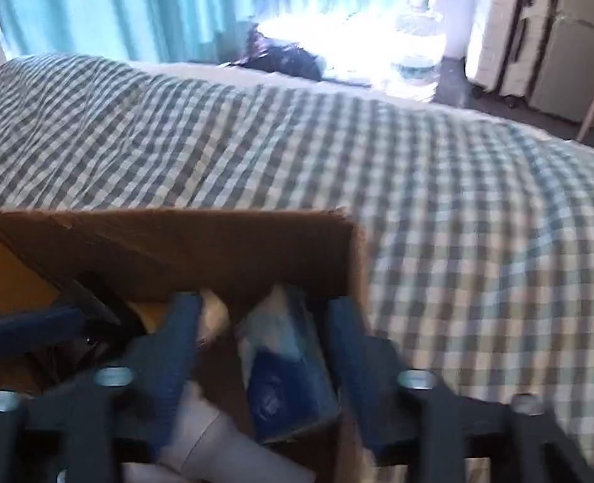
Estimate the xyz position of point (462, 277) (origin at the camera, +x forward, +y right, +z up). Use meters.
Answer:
(0.229, 0.104, -0.024)

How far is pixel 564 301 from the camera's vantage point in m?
0.19

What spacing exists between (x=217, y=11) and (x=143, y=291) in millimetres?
1629

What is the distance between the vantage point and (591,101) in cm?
136.6

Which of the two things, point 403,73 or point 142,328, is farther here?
point 403,73

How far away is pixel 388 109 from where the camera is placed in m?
0.38

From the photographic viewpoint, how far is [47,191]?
12.45 inches

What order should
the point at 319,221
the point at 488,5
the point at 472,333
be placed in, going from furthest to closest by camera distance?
the point at 488,5, the point at 472,333, the point at 319,221

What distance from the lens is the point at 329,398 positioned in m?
0.17

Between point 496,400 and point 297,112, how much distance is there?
1.042 ft

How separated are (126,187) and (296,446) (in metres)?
0.25

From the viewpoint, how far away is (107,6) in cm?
89.9

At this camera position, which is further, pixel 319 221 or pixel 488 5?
pixel 488 5

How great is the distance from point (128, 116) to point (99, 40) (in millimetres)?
818

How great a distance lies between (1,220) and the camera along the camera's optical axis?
0.17 meters

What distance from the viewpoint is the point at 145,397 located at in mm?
71

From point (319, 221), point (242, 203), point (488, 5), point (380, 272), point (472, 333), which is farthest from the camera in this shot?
point (488, 5)

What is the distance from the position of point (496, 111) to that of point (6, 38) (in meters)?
1.85

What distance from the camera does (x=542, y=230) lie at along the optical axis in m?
0.22

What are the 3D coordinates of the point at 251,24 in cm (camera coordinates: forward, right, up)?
(173.6, -21.8, 109.4)

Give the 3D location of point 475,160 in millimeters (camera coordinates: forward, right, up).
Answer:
(293, 149, 64)

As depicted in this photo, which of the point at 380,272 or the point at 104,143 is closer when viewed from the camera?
the point at 380,272

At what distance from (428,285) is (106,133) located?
34.1 centimetres
